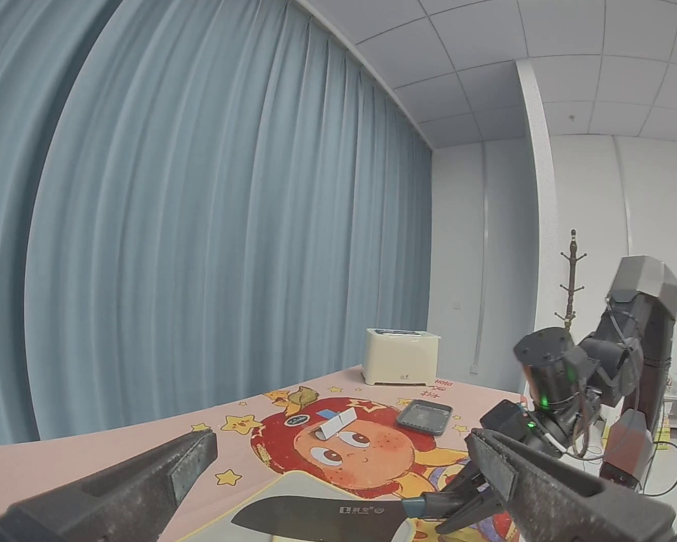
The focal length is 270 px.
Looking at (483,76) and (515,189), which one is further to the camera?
(515,189)

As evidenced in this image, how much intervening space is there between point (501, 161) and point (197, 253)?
3219mm

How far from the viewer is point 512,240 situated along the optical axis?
259.6cm

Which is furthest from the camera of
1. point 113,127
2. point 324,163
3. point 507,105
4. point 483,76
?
point 507,105

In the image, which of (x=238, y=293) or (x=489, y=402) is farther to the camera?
(x=238, y=293)

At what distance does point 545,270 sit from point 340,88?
5.982ft

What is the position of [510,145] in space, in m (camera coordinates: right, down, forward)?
(1.966, -1.500, 2.656)

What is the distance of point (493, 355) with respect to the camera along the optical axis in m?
2.611

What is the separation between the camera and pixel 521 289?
2.497m

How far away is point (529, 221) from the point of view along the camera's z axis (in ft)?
8.171

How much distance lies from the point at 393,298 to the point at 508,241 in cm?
150.1

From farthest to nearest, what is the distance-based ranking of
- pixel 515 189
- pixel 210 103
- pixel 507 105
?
pixel 515 189, pixel 507 105, pixel 210 103

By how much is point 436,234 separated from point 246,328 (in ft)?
8.670

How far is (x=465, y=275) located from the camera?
2893 millimetres

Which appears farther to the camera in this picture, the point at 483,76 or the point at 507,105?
the point at 507,105

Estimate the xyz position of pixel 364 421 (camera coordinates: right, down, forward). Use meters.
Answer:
(0.057, 0.322, 0.516)

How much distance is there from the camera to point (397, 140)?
242.4 centimetres

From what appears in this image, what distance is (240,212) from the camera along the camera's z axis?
1.139 metres

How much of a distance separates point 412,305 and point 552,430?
2.581 m

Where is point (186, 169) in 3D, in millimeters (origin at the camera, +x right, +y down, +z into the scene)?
(-585, -406, 930)

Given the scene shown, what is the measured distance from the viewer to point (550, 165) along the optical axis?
57.16 inches

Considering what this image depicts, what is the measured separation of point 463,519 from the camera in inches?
6.47

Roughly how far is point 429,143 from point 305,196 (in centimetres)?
241.4
